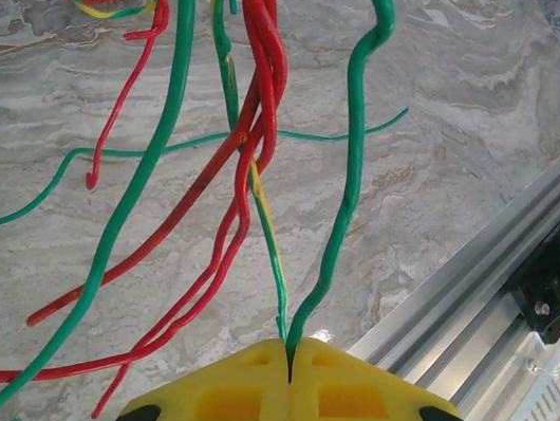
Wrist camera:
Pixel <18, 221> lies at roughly 8.3 inches from the camera.
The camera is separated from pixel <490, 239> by 14.9 inches.
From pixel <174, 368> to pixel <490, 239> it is 11.8 inches.
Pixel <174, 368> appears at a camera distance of 8.9 inches.
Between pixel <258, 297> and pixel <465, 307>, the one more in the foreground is pixel <258, 297>.
